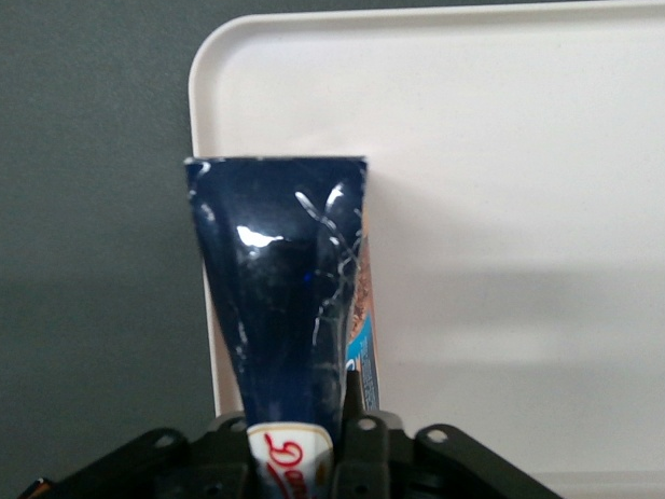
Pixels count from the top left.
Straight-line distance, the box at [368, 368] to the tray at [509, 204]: 4.4 in.
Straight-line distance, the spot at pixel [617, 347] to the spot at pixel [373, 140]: 6.7 in.
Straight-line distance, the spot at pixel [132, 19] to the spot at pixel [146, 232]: 4.1 in.
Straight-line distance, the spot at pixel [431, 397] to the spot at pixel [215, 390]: 4.6 in.
